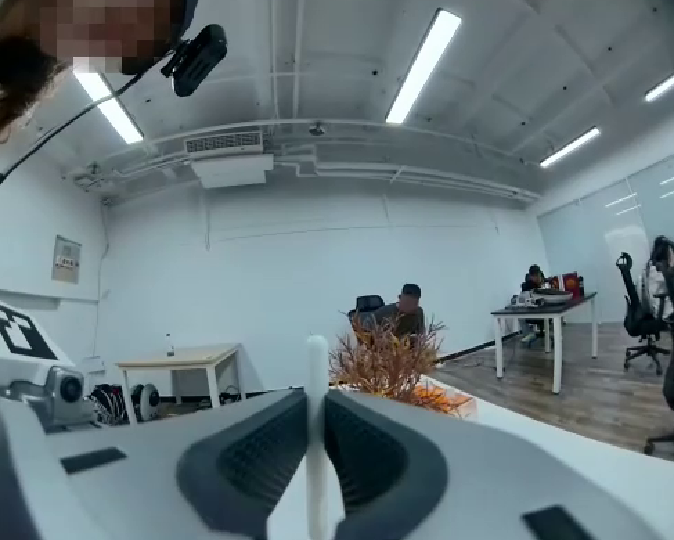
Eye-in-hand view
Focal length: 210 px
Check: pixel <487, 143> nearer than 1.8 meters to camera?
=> Nope
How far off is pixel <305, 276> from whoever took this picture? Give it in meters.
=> 2.658
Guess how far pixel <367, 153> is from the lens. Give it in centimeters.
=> 296.8
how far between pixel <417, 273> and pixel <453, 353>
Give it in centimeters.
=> 139.0
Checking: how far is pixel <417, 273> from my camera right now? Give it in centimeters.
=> 304.5
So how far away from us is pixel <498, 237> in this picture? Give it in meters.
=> 3.691
